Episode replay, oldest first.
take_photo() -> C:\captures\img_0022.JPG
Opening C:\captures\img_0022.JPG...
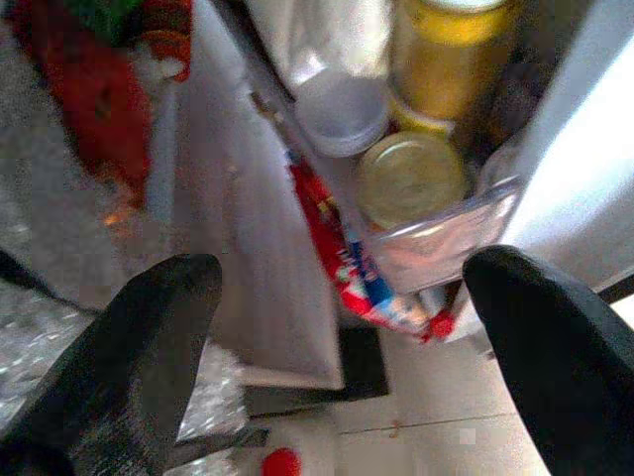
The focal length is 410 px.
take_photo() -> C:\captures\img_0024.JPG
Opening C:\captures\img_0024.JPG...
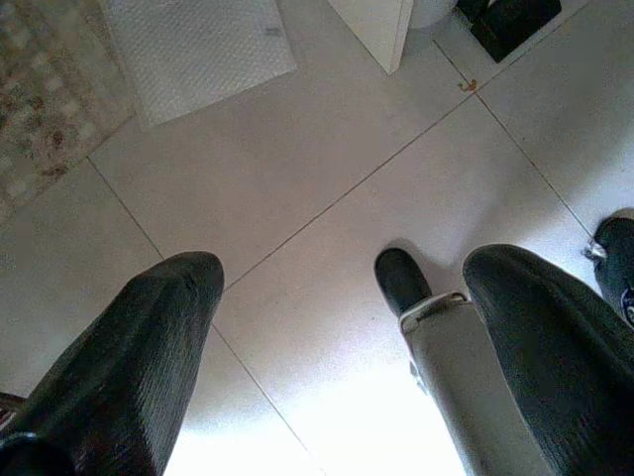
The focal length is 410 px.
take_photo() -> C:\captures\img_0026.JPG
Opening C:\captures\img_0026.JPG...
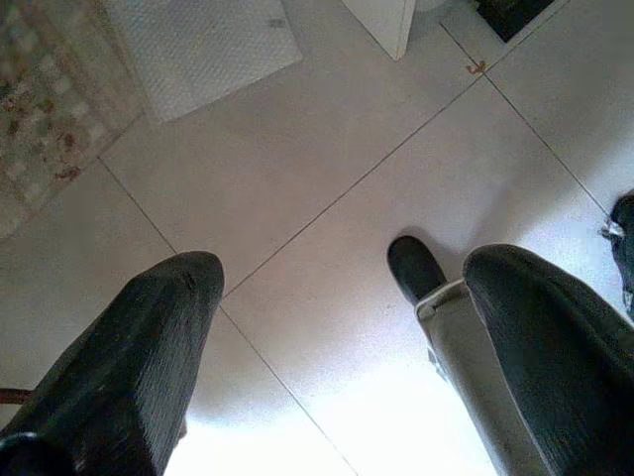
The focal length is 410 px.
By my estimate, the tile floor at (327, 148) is 66.1 centimeters from the camera.
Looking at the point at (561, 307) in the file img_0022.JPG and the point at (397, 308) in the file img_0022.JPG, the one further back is the point at (397, 308) in the file img_0022.JPG.
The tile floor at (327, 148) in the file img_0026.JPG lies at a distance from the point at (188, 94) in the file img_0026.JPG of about 25.1 centimeters.
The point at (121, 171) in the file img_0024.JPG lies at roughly 69.6 centimeters from the camera.
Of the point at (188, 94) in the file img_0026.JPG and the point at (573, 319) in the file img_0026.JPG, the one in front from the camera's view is the point at (573, 319) in the file img_0026.JPG.
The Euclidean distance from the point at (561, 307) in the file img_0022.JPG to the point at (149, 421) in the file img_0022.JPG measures 6.9 centimeters.
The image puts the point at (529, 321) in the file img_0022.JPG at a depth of 7.6 centimeters.
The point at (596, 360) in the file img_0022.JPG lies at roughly 5.9 centimeters from the camera.
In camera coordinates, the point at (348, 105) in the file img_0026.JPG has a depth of 65.4 centimeters.
